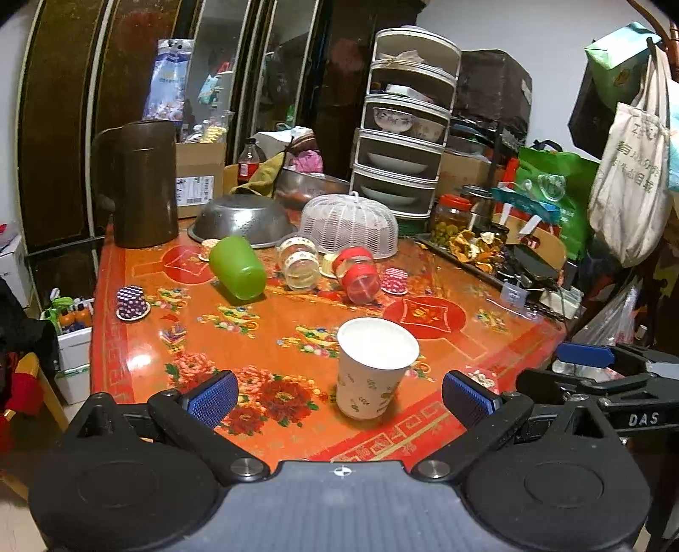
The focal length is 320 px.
Query: Which side of the white paper cup at (373, 369) would I tap, right or left as seen in the image, to move it farther from the brown jug?
A) left
B) right
Result: A) left
Query: Treating the picture as a map oriented with south at the top, which is further south: the white paper cup at (373, 369) or the brown jug?
A) the white paper cup
B) the brown jug
Result: B) the brown jug
Query: In a camera frame with z pointing forward, is the z-offset from the red-banded jar to the white paper cup at (373, 369) negative or positive?
A) negative
B) positive
Result: A) negative
Query: Moving a pointer leftward across the image, is the steel colander reached after the red-banded jar?
A) yes
B) no
Result: A) yes
Query: Suppose the green cup at (237, 267) gets bumped rightward in the photo. Does that move it toward the centre?
A) no
B) yes
Result: B) yes
Query: Coming at the green cup at (237, 267) from the same side as the red-banded jar: is that the left or right in the camera image?
A) left
B) right
Result: B) right
